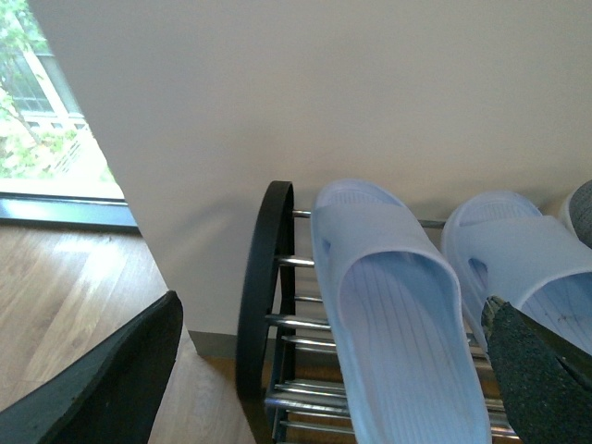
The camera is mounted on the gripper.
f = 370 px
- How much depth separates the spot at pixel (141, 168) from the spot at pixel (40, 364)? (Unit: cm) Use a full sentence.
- In this image, the spot at pixel (40, 364) is behind the spot at pixel (141, 168) by roughly 36 cm.
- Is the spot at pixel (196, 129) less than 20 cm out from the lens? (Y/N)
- N
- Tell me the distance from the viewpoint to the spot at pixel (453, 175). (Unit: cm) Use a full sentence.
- The distance from the camera to the spot at pixel (453, 175) is 38 cm.
